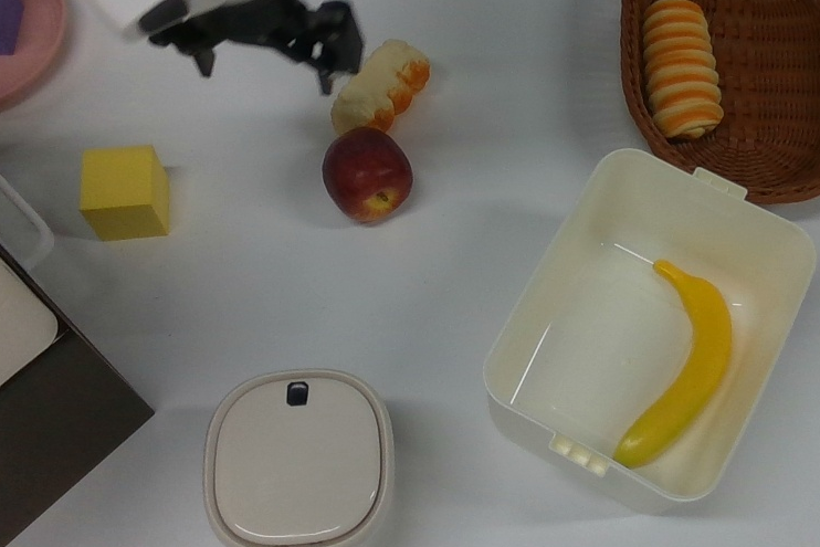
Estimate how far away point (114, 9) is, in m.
0.54
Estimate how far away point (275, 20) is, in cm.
62.4
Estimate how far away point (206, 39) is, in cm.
67.6
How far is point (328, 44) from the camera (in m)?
0.71
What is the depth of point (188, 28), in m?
0.70
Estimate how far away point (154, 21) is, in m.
0.56
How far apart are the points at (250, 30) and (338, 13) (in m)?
0.06
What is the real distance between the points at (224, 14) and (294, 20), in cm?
5.7
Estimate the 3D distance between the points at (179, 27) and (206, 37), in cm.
3.9
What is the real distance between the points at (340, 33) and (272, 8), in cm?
5.7
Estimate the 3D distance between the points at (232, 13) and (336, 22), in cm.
7.4
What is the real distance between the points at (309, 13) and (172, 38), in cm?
11.6
